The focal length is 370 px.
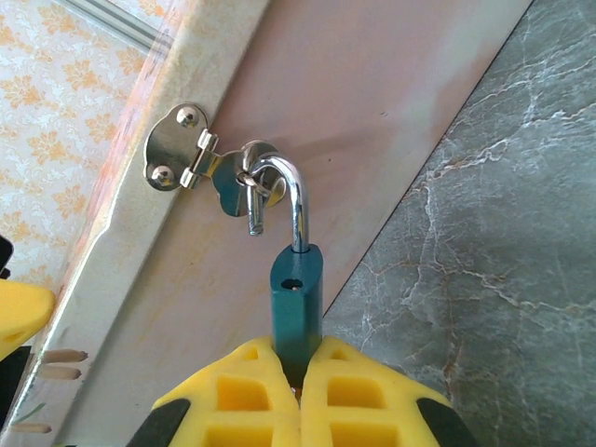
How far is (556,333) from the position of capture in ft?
0.257

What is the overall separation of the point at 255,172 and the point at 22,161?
664mm

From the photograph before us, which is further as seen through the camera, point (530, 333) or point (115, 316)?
point (115, 316)

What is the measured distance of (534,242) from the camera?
0.088 m

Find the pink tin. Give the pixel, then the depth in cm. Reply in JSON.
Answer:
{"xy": [372, 93], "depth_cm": 11.1}

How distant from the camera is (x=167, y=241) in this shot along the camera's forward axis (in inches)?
4.37

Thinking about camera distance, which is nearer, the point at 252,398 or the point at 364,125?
the point at 252,398

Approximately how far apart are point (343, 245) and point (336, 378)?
0.065 meters

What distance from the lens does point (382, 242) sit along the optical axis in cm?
13.0

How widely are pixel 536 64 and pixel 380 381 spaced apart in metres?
0.099

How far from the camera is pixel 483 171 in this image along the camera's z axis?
0.349 ft

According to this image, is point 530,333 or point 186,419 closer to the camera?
point 186,419

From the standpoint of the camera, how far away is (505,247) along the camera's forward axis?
0.094m

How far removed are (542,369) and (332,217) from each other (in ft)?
0.234

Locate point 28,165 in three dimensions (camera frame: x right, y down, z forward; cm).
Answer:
(-44.7, -9.0, 58.9)

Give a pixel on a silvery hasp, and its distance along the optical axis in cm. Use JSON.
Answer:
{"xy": [182, 150], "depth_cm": 9.3}

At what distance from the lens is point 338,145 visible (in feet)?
0.378

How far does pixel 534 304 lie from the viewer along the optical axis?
0.084 metres

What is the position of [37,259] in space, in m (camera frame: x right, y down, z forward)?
(-0.434, 0.064, 0.592)
